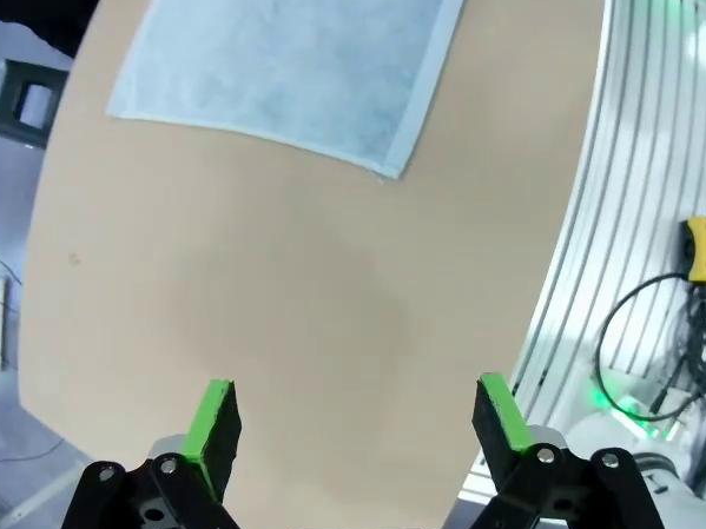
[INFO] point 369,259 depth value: 38.1 cm.
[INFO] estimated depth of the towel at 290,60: 38.2 cm.
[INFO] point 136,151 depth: 41.5 cm.
